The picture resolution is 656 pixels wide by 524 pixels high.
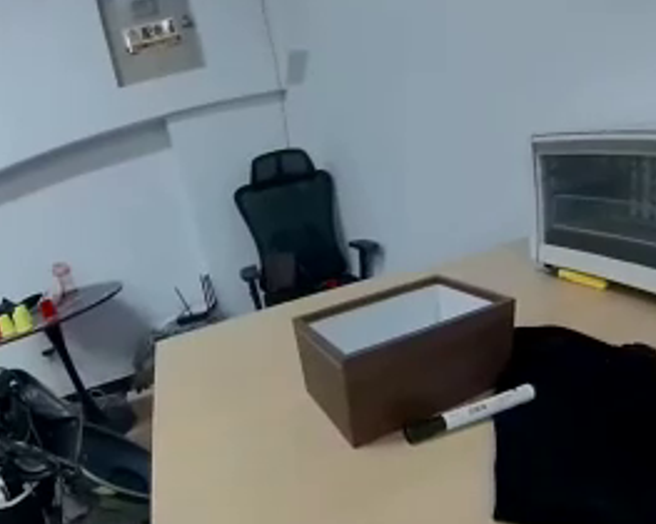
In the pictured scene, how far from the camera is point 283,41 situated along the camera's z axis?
1986 millimetres

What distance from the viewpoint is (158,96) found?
185.5 centimetres

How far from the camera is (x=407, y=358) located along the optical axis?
0.33m

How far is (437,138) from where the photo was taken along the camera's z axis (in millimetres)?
1289

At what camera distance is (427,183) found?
1.39m

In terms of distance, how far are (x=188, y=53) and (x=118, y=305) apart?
4.753 feet

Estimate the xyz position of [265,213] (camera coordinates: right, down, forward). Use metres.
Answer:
(-0.320, -0.260, 1.994)

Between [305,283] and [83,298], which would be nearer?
[83,298]

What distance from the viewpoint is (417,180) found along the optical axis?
144.5cm

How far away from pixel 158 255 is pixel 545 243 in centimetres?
189.1

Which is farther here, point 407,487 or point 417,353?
point 417,353

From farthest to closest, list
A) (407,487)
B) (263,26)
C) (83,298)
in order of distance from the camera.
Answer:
(263,26) → (83,298) → (407,487)

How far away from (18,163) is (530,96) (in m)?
2.21

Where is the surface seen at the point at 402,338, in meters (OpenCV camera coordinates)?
(0.067, 0.065, 0.329)

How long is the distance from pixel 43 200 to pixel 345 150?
162.2 centimetres

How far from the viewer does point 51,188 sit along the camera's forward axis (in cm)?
176.3

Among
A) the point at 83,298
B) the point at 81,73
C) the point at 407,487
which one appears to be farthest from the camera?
the point at 81,73

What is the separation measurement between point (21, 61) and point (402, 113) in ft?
6.23

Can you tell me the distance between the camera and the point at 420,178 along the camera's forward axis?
1.43 meters

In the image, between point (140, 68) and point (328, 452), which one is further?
point (140, 68)

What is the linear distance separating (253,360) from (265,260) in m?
1.45

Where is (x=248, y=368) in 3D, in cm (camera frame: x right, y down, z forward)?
(-11.4, 15.2, 52.1)

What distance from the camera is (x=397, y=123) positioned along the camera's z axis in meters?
1.46
